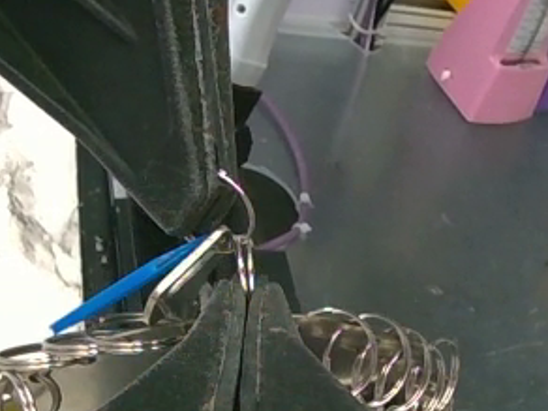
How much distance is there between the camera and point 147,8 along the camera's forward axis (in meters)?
0.135

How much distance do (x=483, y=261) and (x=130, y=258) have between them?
299mm

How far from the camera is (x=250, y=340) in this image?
0.363 ft

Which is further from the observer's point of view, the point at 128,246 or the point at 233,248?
the point at 128,246

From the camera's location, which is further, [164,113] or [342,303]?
[342,303]

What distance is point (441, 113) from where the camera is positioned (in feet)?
2.540

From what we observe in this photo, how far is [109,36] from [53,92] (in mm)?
17

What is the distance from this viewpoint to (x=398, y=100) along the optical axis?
0.771 m

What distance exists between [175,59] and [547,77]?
72.4cm

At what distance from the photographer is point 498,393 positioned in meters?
0.534

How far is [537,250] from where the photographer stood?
0.659 meters

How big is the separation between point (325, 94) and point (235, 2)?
0.308 m

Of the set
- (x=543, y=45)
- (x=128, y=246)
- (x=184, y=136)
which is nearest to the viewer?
(x=184, y=136)

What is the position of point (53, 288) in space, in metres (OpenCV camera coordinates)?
(-0.150, 0.056, 0.500)

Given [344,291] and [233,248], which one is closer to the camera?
[233,248]

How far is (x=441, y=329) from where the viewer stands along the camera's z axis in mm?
564

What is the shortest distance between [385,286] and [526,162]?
26.5 centimetres

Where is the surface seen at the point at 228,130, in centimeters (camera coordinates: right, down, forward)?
(-0.9, -1.4, 14.2)

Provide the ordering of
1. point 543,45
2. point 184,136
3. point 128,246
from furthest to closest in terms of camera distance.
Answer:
point 543,45 → point 128,246 → point 184,136

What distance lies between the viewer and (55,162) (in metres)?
0.580

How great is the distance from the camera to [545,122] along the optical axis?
2.674 ft

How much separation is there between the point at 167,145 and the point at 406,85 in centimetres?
68.5

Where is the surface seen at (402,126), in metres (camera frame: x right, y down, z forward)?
(0.129, -0.079, 0.739)
